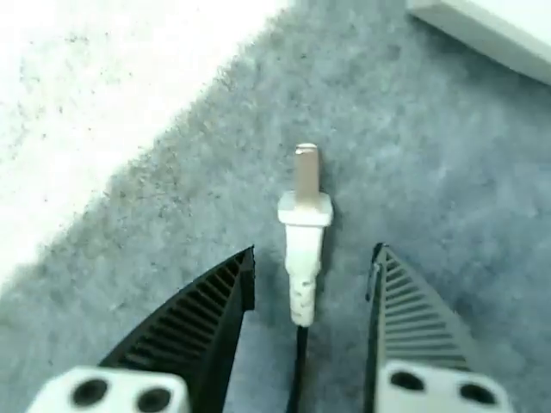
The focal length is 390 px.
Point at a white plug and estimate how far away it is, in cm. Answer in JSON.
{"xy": [305, 208], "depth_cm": 11.2}
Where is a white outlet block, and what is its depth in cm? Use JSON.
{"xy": [510, 30], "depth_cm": 7.9}
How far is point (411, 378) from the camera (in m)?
0.074
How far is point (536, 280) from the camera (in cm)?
11.7
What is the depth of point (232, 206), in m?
0.125
